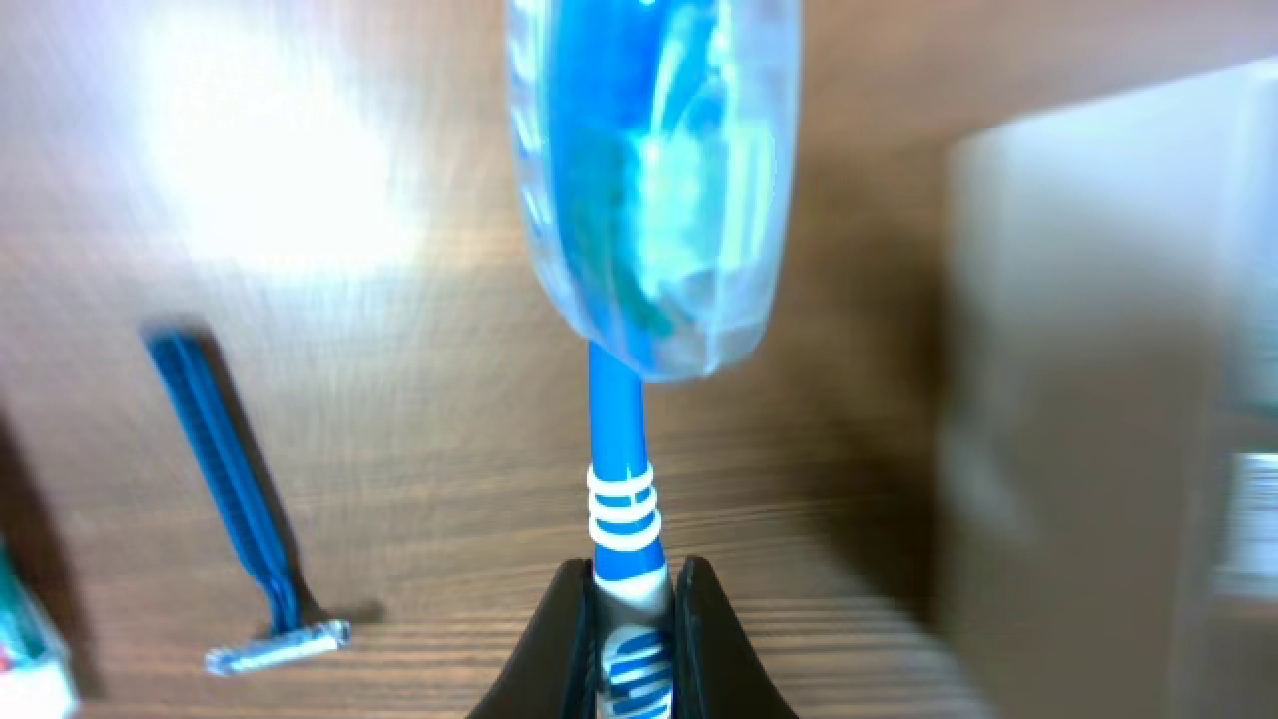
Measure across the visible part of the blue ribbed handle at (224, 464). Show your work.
True span ~ 10.0 cm
Edge pixels: (169, 331), (293, 627)
Span in pixels = sqrt((293 - 169)**2 + (627 - 331)**2) = 321 px
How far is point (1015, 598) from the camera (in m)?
0.21
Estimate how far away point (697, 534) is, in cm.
20.9
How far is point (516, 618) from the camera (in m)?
0.21
